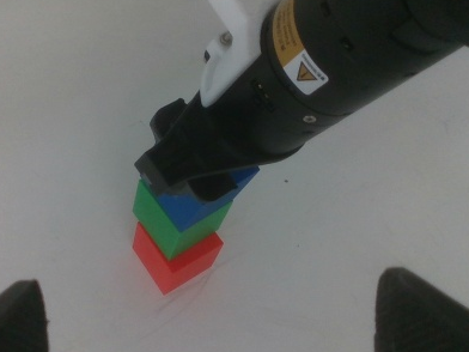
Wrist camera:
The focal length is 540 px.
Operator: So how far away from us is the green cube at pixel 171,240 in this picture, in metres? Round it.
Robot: 0.39 metres.
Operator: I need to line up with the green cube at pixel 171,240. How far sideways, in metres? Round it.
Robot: 0.02 metres to the left.
